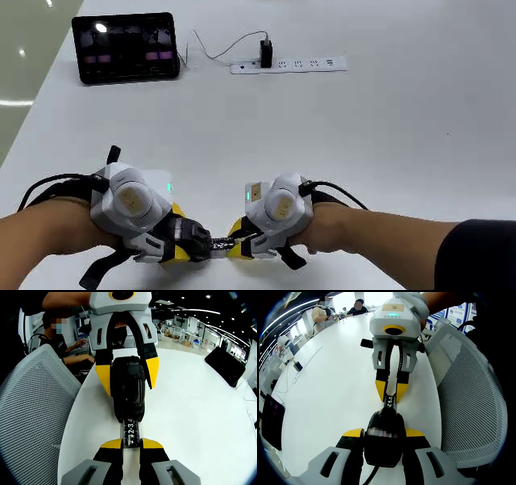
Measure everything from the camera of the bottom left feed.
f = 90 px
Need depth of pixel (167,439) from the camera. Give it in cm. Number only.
11.9
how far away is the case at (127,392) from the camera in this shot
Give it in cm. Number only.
11.1
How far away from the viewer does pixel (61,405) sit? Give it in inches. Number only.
7.0
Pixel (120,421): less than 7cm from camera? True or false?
False
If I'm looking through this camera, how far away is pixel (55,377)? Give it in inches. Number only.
6.8
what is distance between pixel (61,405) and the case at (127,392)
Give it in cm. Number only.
17.8
